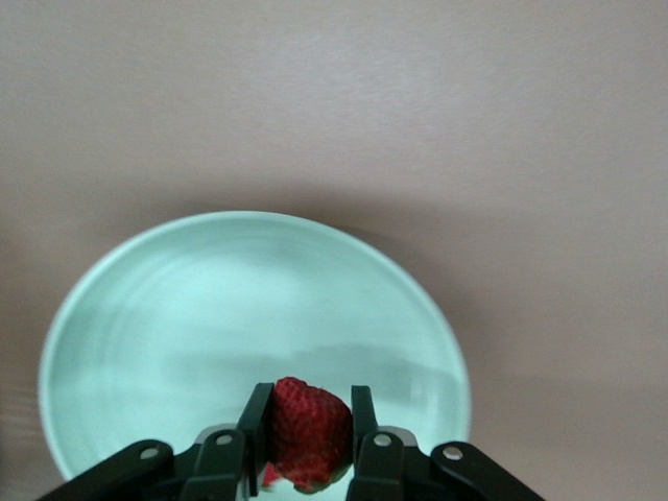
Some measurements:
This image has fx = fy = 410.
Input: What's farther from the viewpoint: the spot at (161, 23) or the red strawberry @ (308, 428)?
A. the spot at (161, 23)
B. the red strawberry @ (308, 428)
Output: A
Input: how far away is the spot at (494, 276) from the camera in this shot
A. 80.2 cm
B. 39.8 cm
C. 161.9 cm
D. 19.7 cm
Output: D
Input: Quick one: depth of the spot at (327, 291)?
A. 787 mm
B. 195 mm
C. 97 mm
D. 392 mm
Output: B
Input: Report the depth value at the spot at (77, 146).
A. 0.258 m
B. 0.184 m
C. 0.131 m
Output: B
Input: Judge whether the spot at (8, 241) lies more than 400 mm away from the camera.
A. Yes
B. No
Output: B
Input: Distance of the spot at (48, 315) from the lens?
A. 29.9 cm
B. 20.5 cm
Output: B
